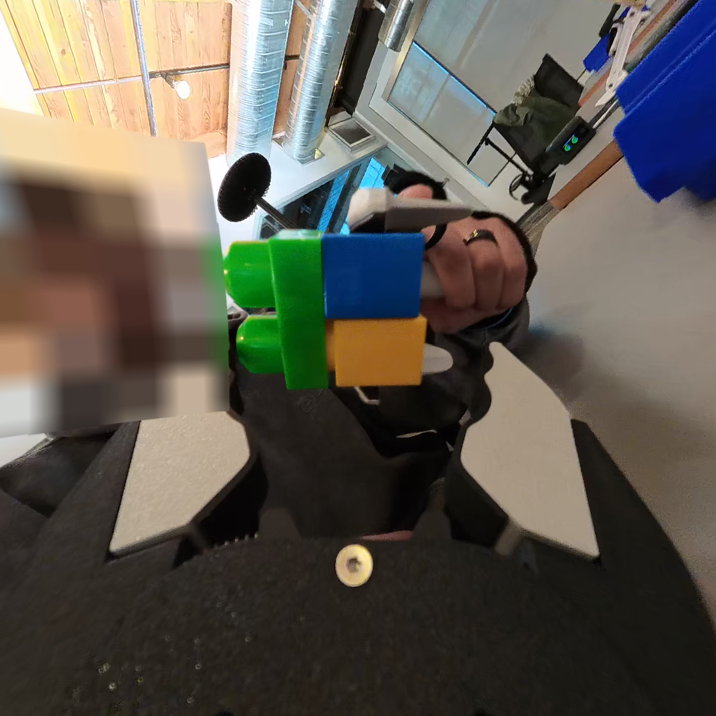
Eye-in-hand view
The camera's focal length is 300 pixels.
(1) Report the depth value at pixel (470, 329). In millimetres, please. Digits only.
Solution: 284
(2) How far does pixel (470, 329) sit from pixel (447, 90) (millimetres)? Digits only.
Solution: 5448
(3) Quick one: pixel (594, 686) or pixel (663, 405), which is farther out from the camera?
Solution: pixel (663, 405)
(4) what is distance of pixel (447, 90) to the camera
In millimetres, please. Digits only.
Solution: 4146
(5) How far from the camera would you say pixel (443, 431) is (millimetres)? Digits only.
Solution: 483
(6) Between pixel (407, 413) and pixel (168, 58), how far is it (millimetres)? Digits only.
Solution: 3555
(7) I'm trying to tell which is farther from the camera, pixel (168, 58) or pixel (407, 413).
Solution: pixel (168, 58)
